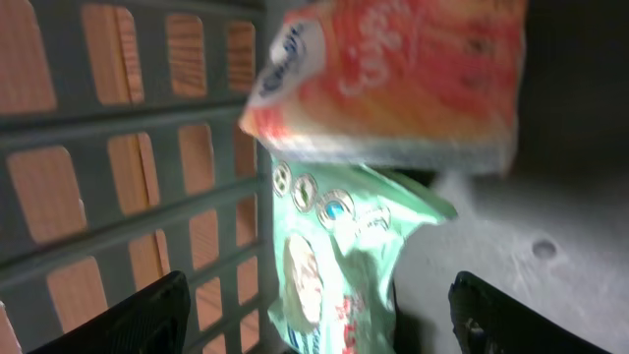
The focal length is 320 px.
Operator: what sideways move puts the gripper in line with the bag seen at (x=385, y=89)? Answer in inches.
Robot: Right 0.7 in
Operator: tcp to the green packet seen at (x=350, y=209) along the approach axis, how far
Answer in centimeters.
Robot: 1.9 cm
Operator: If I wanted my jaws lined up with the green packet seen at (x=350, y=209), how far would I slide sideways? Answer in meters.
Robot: Right 0.012 m
